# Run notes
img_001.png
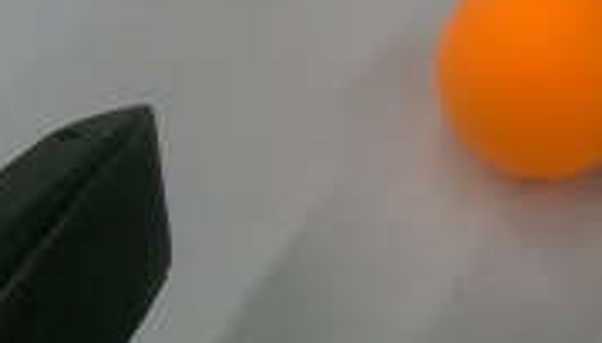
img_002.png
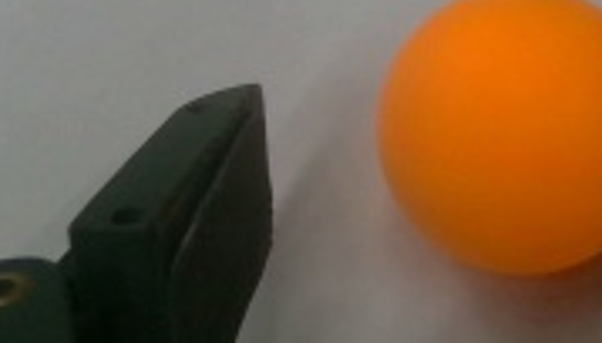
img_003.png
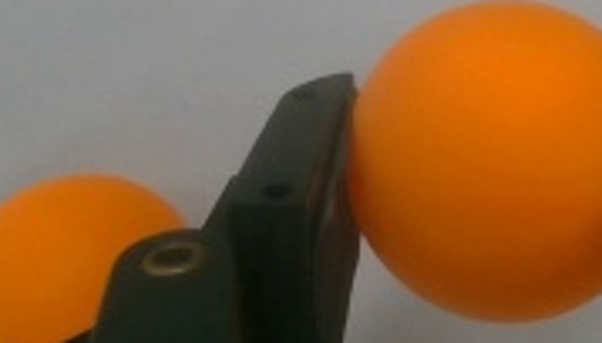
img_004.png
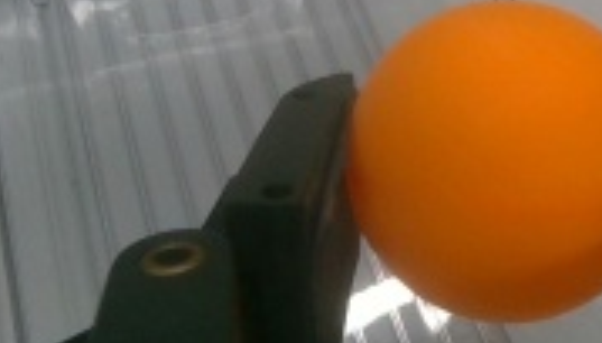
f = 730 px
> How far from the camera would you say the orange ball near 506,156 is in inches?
Somewhere near 2.5 inches.
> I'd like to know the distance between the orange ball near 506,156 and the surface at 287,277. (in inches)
Close to 1.0 inches.
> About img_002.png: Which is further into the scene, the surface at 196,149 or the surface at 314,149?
The surface at 314,149 is more distant.
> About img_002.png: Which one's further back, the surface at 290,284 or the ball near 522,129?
The surface at 290,284 is the farther one.
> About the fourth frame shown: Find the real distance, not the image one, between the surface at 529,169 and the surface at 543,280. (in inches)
roughly 0.6 inches
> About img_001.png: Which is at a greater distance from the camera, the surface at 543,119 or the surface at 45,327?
The surface at 543,119 is the farther one.
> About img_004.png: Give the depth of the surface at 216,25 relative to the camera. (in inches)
8.8 inches from the camera.
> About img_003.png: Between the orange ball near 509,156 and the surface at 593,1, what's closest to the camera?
The orange ball near 509,156, I think.
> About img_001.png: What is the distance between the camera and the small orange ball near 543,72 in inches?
Maybe 4.6 inches.
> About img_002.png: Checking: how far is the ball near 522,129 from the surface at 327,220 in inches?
About 1.7 inches, straight-line.
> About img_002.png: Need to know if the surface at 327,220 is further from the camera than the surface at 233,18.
no
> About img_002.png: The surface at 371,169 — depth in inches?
4.8 inches from the camera.
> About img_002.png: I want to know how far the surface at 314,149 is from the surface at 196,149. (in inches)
It's about 1.9 inches.
